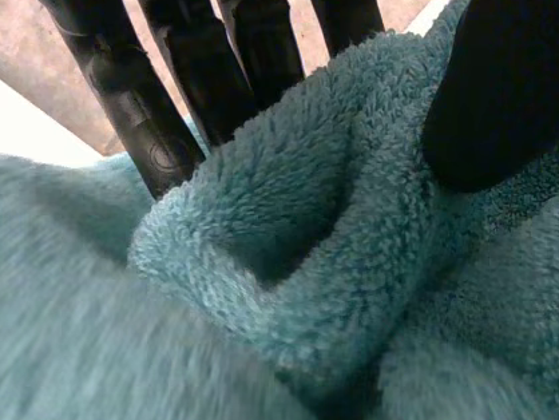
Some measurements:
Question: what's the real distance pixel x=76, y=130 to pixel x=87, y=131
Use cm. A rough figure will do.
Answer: 1

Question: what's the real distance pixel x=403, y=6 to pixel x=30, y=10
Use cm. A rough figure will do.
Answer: 32

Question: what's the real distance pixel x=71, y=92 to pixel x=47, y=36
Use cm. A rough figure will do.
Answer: 5

